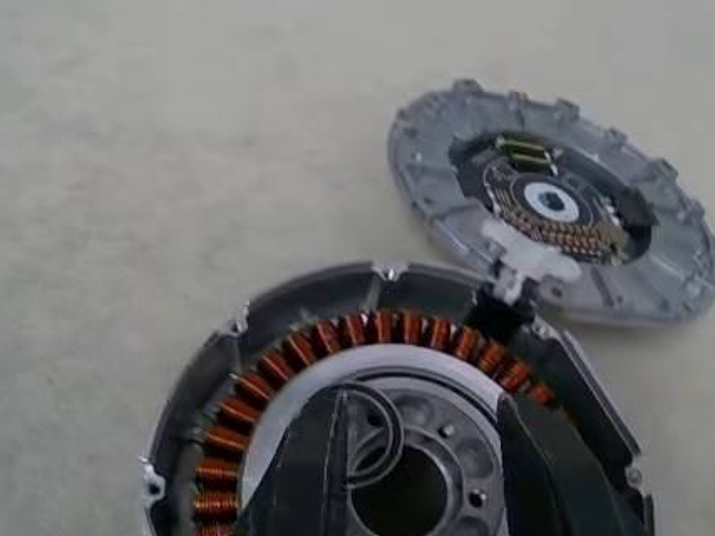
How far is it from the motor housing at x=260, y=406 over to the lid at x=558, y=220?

7.9 cm.

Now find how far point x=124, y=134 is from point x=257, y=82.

4.1 cm.

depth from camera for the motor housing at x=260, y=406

10.9 cm.

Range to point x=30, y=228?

14.4 cm.

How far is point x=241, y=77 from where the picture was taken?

18.9 cm.

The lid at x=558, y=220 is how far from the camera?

14.8 cm.

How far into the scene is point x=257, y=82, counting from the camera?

18.9 cm.

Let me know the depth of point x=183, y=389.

10.3 cm.

